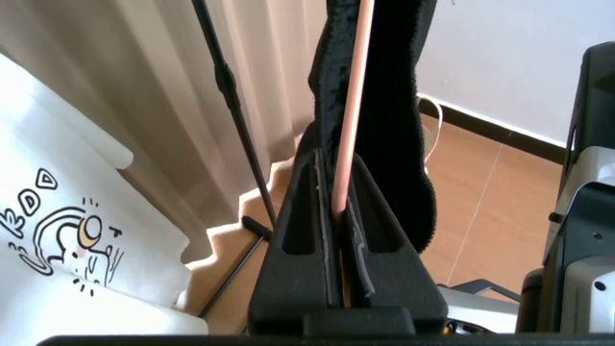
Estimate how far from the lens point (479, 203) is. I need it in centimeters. about 122.9 cm
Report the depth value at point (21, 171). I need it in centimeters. about 39.2 cm
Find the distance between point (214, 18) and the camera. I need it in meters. about 0.745 m
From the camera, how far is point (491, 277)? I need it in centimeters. about 106.9 cm
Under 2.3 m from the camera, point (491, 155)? yes
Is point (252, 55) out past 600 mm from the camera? yes
